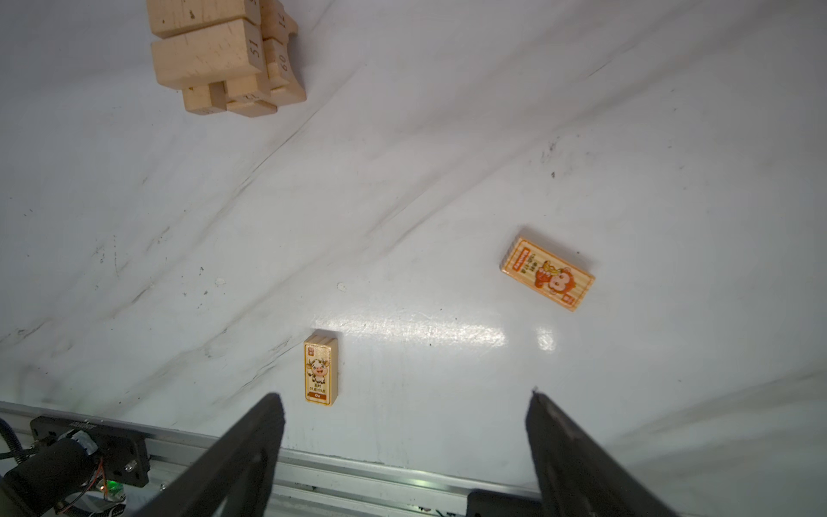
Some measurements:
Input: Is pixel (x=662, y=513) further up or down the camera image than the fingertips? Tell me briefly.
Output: Pixel (x=662, y=513) is further down in the camera image.
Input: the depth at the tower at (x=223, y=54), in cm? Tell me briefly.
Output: Estimated at 18.2 cm.
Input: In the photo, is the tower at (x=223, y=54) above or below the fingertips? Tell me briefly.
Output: The tower at (x=223, y=54) appears above the fingertips in the photo.
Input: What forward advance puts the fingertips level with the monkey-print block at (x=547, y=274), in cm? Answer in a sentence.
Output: It's 12.1 cm.
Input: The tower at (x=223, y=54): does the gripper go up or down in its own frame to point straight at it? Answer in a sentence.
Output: It's up in the gripper's frame.
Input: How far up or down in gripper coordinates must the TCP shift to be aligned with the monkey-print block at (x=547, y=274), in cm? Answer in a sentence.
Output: Move the gripper 2.7 cm down.
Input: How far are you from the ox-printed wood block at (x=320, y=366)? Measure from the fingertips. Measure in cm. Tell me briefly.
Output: Approximately 20.6 cm.
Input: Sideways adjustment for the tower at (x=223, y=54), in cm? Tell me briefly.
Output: 11.1 cm left, roughly.
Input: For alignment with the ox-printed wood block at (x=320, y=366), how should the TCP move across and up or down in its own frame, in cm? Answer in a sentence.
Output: Move 7.7 cm left and 13.3 cm down.
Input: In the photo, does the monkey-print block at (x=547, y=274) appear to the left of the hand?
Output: No
